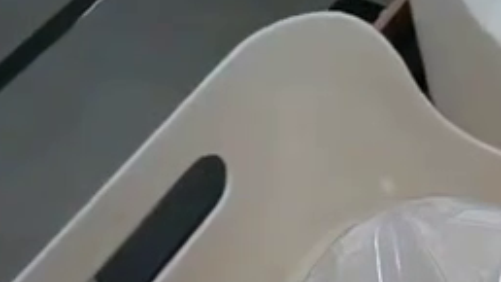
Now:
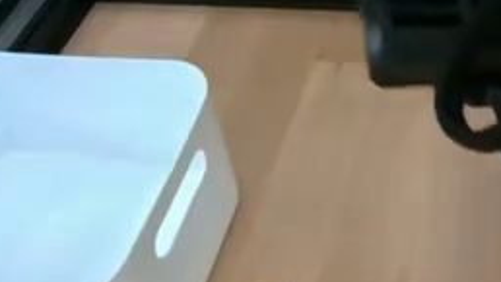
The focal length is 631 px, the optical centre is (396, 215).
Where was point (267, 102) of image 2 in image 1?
out of view
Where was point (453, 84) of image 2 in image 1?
moved
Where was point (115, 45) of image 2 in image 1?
out of view
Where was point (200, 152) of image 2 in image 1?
out of view
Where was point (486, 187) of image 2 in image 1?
out of view
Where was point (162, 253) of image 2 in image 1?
out of view
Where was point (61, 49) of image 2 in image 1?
out of view
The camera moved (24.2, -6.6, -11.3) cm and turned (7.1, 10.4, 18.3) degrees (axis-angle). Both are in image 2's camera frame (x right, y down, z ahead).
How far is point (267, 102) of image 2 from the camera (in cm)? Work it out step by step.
Match in image 1: out of view, so can't triangulate
Depth ≈ 41.3 cm
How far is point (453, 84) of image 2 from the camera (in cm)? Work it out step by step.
Match in image 1: it moved, so can't triangulate
Depth ≈ 18.9 cm
